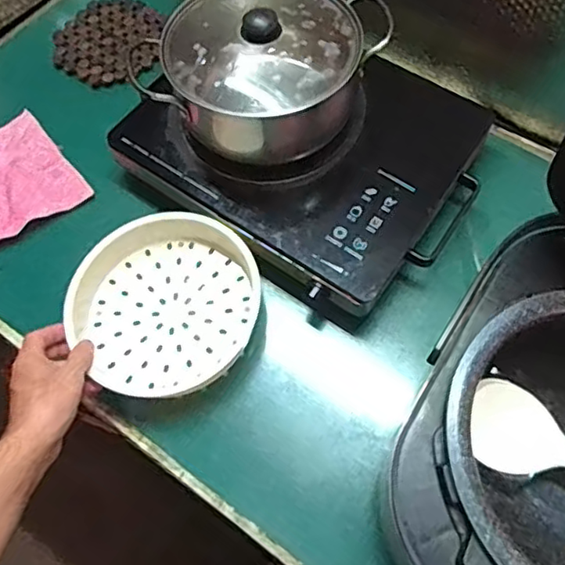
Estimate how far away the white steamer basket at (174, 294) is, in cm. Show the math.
Edge pixels: (62, 305), (261, 305)
Real span ≈ 22.9 cm
Span in pixels = 261 - 62 = 199 px
Focal length ≈ 600 px
Distance = focal length · real span / span in pixels = 600 · 22.9 / 199 = 69.0 cm
